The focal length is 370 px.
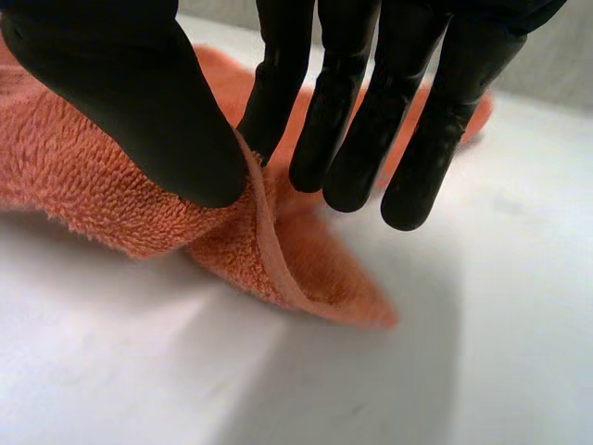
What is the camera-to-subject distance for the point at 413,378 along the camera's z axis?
13.4 cm

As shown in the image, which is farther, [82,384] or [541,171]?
[541,171]

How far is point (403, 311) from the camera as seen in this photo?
16.0 cm

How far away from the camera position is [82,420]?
0.110 metres

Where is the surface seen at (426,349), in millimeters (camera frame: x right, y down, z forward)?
(53, 52, 145)

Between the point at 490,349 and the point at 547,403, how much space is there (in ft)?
0.081

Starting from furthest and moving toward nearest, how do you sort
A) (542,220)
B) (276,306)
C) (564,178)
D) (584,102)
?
1. (584,102)
2. (564,178)
3. (542,220)
4. (276,306)

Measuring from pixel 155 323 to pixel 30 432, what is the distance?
4.7 cm

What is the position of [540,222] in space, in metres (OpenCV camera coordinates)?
(0.161, 0.002, 0.235)

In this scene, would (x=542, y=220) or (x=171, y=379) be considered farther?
(x=542, y=220)

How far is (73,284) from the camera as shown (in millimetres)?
150

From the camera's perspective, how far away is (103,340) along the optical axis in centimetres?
13.1

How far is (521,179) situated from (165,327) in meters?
0.282

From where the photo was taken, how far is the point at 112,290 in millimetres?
149

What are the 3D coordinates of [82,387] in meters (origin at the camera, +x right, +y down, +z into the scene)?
(-0.068, 0.055, 0.117)

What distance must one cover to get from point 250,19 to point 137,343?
672 mm

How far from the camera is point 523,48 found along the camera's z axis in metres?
0.513

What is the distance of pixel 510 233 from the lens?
0.221 metres

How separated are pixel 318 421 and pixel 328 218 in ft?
0.353

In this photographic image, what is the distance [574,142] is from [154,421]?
462 millimetres

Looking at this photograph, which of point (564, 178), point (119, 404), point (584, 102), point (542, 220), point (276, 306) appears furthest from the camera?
point (584, 102)

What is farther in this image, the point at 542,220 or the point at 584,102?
the point at 584,102

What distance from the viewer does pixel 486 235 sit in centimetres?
21.6
